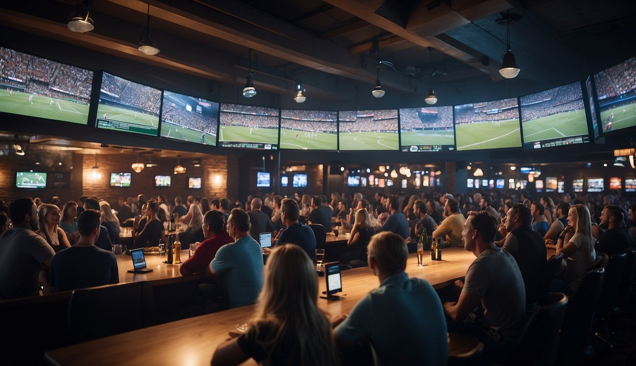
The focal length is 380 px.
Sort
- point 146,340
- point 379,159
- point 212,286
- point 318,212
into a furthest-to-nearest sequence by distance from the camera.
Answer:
1. point 379,159
2. point 318,212
3. point 212,286
4. point 146,340

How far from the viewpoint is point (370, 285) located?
3348mm

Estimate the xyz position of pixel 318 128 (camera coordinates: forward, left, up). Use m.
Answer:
(11.43, -0.01, 1.63)

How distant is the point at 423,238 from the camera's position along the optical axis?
17.2ft

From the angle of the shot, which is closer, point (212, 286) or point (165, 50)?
point (212, 286)

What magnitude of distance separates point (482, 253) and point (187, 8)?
5831mm

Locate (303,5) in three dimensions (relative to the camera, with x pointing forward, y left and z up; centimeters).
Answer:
(719, 27, 335)

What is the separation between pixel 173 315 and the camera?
14.8 ft

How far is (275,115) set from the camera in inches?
434

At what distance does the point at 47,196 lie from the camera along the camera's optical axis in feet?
40.4

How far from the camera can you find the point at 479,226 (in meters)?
2.85

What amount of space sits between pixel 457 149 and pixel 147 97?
8.04m

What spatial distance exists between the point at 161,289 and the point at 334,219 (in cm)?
665

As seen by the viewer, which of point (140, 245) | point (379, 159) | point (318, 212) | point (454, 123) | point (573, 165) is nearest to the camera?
point (140, 245)

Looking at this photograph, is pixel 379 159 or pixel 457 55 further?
pixel 379 159

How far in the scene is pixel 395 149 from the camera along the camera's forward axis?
11.1 meters

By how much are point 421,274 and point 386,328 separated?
7.07 feet

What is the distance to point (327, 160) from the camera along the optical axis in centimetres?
1486

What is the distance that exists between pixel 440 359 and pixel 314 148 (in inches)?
386

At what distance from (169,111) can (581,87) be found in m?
8.99

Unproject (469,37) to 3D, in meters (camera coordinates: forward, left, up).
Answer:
(7.75, -3.09, 2.96)

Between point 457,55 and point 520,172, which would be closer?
point 457,55

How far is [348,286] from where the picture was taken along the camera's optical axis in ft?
10.9
